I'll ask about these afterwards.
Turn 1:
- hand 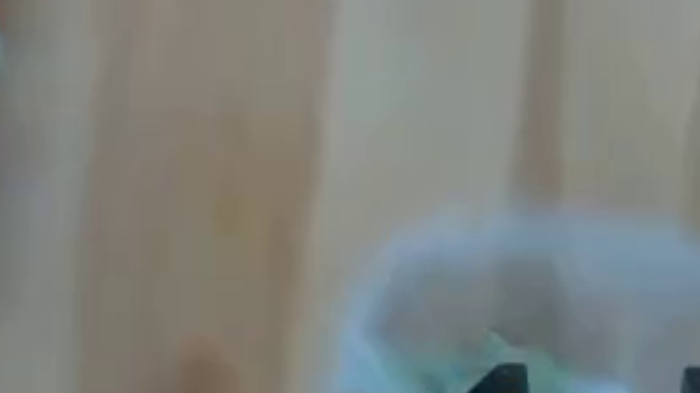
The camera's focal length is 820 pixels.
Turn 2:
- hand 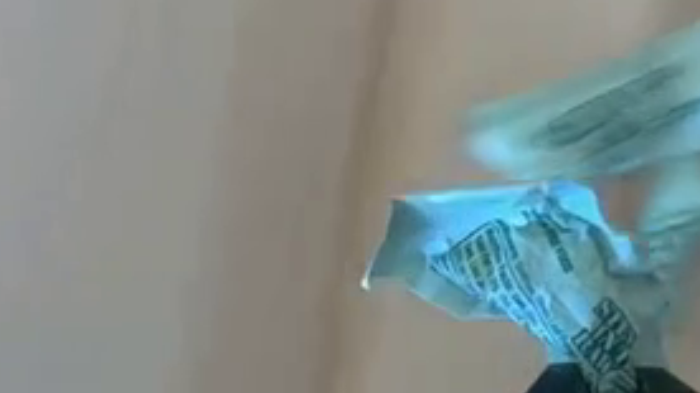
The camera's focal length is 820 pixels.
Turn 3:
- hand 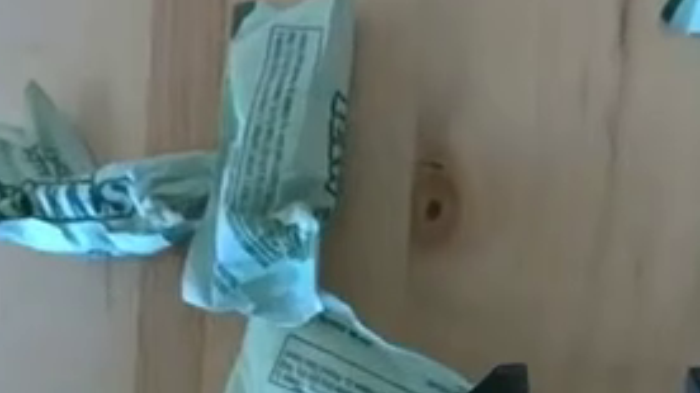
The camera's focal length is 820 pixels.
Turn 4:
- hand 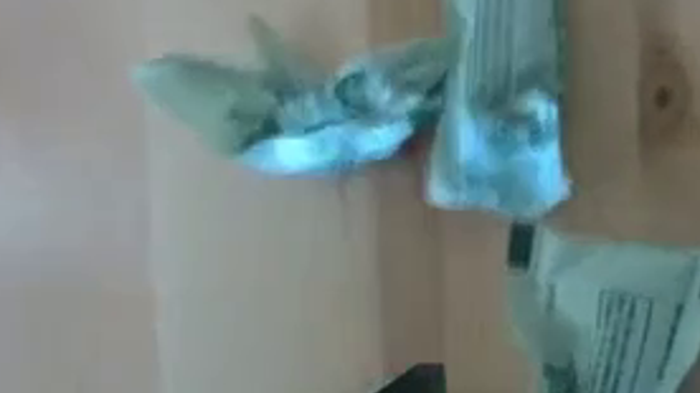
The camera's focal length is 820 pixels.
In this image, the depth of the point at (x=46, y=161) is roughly 6.6 inches.
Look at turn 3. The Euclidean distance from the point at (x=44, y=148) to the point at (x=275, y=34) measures 1.6 inches.
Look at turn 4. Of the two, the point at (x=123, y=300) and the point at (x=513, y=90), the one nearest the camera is the point at (x=513, y=90).
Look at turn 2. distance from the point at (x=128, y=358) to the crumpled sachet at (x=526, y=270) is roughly 4.4 inches
